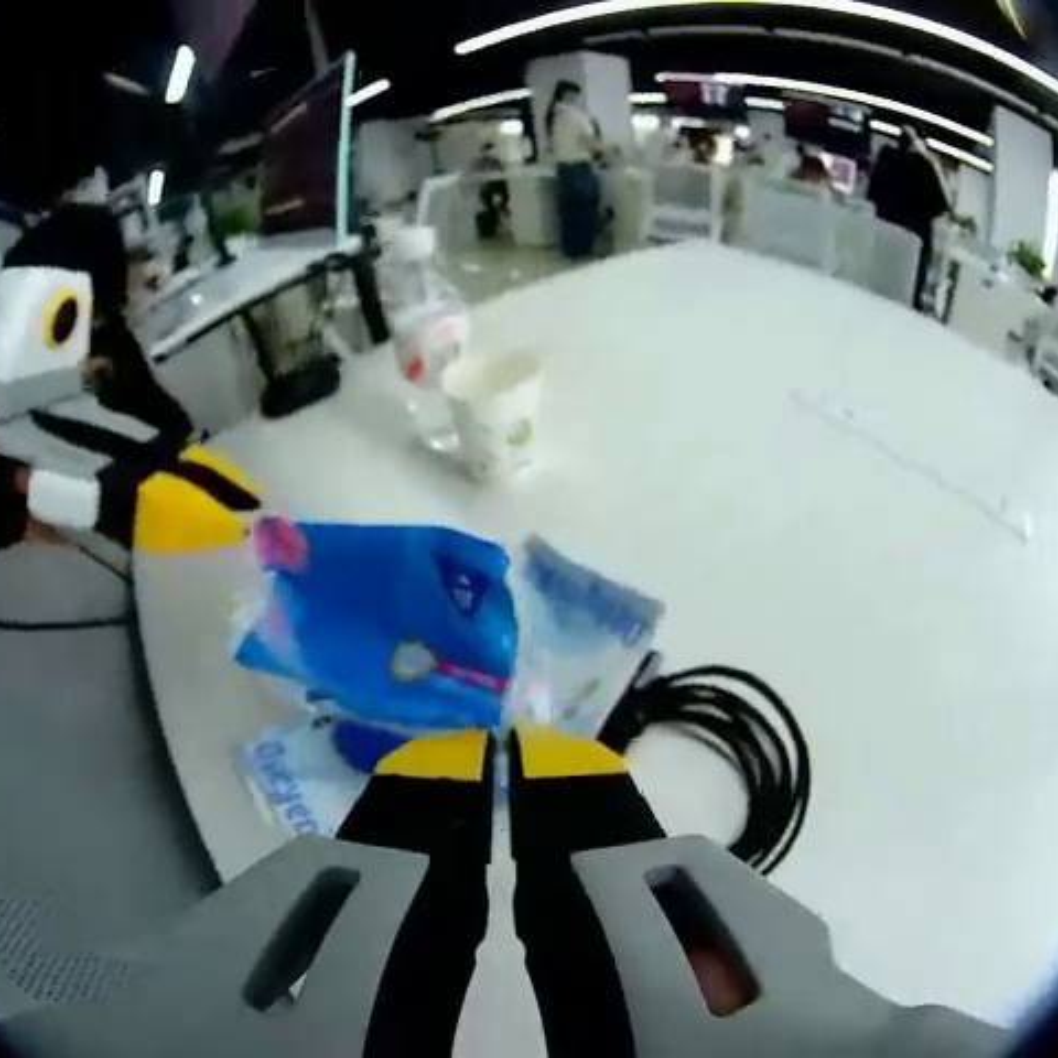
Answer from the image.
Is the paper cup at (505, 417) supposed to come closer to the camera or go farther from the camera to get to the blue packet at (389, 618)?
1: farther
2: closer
2
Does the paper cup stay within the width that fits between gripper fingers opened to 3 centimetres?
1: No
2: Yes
1
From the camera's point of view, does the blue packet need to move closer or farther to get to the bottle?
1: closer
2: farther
2
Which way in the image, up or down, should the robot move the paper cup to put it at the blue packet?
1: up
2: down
2
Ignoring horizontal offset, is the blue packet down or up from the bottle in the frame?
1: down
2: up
1
